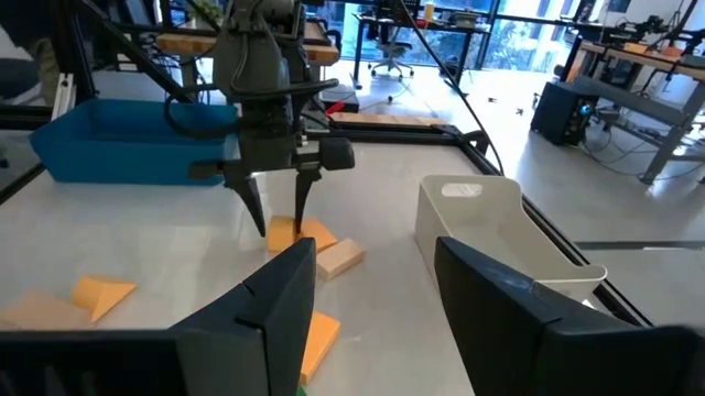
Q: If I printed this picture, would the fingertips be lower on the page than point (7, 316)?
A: No
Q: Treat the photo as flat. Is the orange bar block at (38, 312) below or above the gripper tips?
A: Below
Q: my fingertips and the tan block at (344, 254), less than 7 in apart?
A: No
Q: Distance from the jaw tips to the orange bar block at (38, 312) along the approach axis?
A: 0.144 m
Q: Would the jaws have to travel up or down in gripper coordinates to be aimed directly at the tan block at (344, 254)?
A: Down
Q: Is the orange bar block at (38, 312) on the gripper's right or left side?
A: Left
